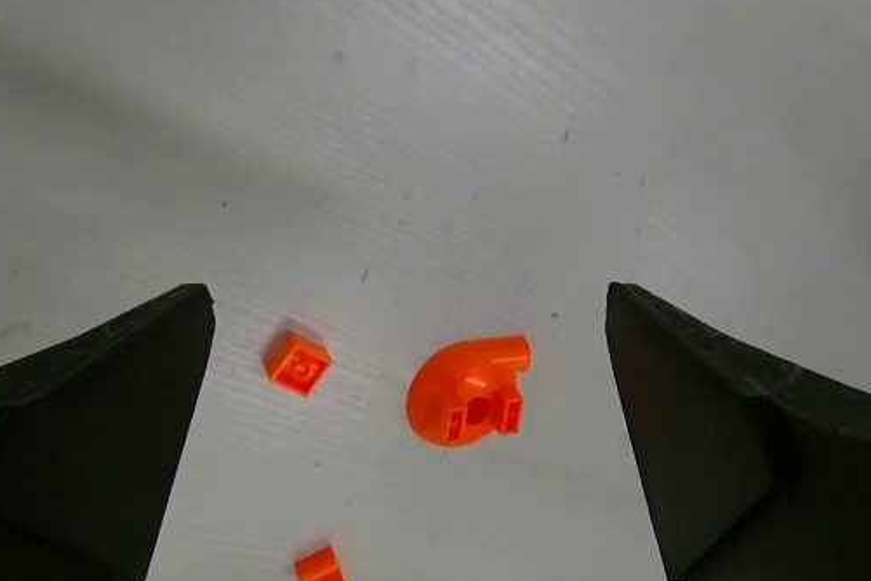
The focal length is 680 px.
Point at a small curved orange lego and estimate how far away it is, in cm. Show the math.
Position in the image: (463, 397)
Edge pixels: (407, 398), (517, 388)
Size in the image = sqrt((517 - 407)^2 + (398 - 388)^2) = 110 px
True size ≈ 4.2 cm
Distance from the camera = focal length * true size / size in the image = 680 * 4.2 / 110 = 26.0 cm
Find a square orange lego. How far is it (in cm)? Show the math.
Position in the image: (296, 362)
Edge pixels: (271, 350), (322, 375)
Size in the image = sqrt((322 - 271)^2 + (375 - 350)^2) = 57 px
True size ≈ 1.9 cm
Distance from the camera = focal length * true size / size in the image = 680 * 1.9 / 57 = 22.7 cm
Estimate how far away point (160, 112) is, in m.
0.189
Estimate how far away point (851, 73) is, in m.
0.295
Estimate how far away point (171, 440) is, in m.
0.128
